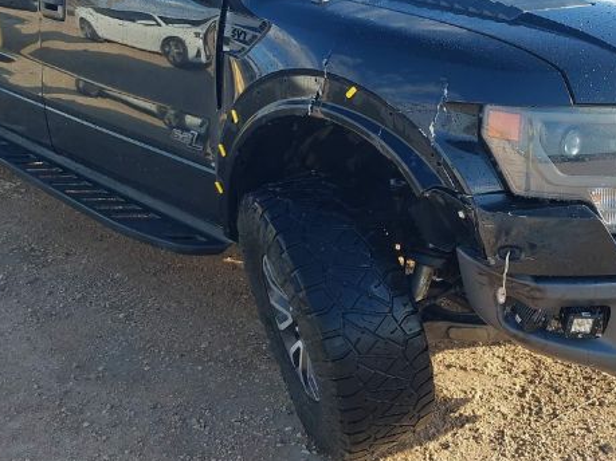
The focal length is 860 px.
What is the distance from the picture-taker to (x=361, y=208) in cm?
273

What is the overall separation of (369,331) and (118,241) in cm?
255

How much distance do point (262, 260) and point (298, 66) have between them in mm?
645

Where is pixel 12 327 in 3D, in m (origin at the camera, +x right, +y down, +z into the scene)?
(-1.24, 0.41, 3.84)

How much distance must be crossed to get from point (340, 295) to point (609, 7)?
119cm

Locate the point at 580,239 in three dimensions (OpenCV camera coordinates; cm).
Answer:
(69, 2, 214)

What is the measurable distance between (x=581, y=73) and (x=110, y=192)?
7.85 ft

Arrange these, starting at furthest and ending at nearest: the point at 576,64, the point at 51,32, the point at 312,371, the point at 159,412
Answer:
the point at 51,32 > the point at 159,412 > the point at 312,371 > the point at 576,64

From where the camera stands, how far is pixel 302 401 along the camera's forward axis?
9.39 ft

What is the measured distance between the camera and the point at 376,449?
2.68 meters

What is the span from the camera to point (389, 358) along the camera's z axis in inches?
96.9

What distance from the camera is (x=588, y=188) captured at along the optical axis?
2.15m

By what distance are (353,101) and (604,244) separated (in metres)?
0.81

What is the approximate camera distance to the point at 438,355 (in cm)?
350

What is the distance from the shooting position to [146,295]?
162 inches

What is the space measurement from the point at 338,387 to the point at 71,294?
202cm

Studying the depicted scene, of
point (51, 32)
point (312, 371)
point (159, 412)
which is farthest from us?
point (51, 32)

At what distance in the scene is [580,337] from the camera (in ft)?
7.39

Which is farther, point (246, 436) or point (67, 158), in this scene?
point (67, 158)

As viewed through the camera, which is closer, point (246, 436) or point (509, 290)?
point (509, 290)

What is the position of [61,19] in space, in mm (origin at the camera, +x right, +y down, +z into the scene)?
(-1058, -913, 3799)

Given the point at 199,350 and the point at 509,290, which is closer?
the point at 509,290

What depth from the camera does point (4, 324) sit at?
12.7 ft
